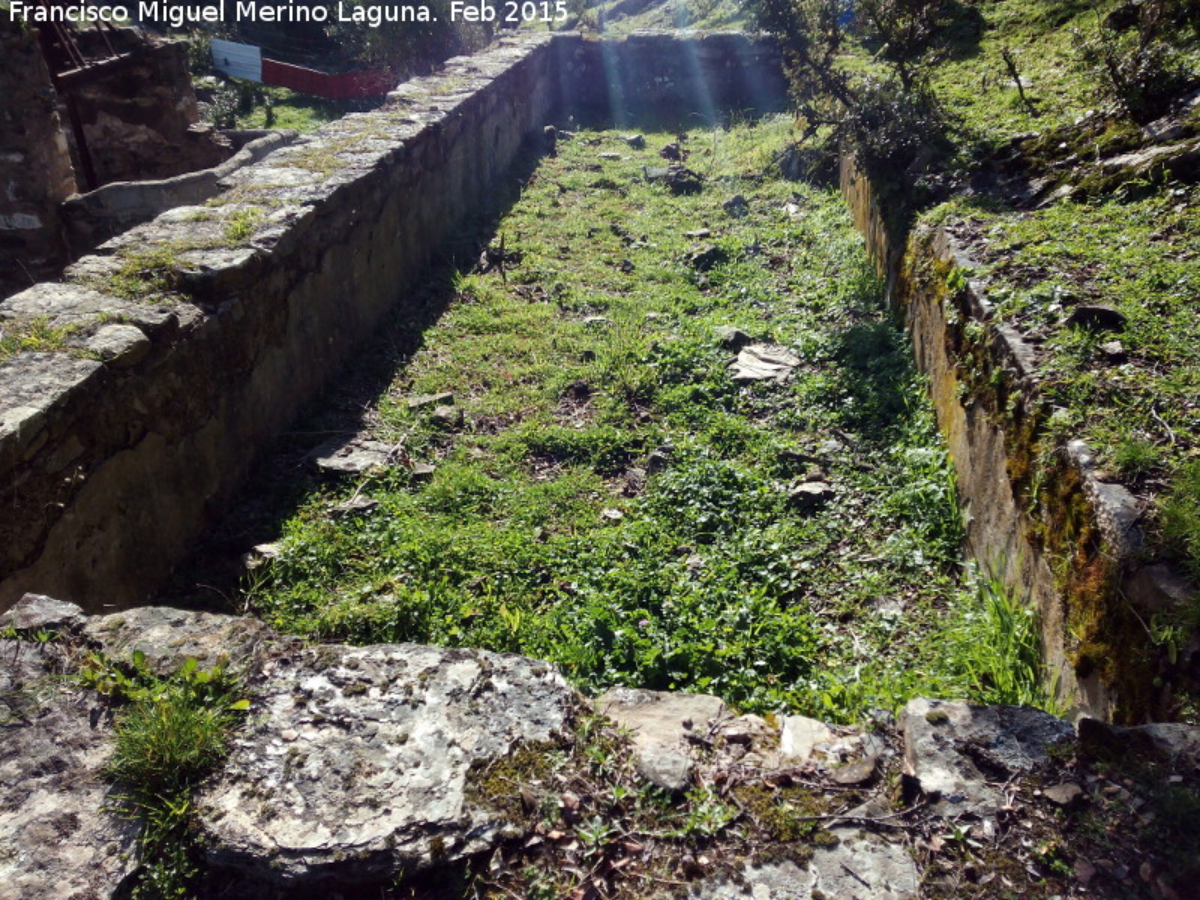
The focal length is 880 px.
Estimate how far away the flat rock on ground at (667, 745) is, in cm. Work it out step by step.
Opposite edges: (594, 709), (726, 709)
Real size ≈ 36.0 cm
Size in pixels = 726 - 594 = 132 px
Distance = focal length × real size / size in pixels = 880 × 36.0 / 132 = 240.0 cm
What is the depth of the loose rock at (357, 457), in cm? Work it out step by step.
Opposite edges: (311, 462), (395, 446)
Real size ≈ 41.9 cm
Size in pixels = √((395 - 311)² + (462 - 446)²) = 86 px
Distance = focal length × real size / size in pixels = 880 × 41.9 / 86 = 428.7 cm
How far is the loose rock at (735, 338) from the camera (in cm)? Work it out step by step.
Opposite edges: (716, 328), (746, 346)
Real size ≈ 21.3 cm
Size in pixels = √((746 - 716)² + (346 - 328)²) = 35 px
Distance = focal length × real size / size in pixels = 880 × 21.3 / 35 = 535.5 cm
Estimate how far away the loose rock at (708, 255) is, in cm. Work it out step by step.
Opposite edges: (688, 265), (721, 248)
Real size ≈ 29.3 cm
Size in pixels = √((721 - 688)² + (265 - 248)²) = 37 px
Distance = focal length × real size / size in pixels = 880 × 29.3 / 37 = 696.9 cm
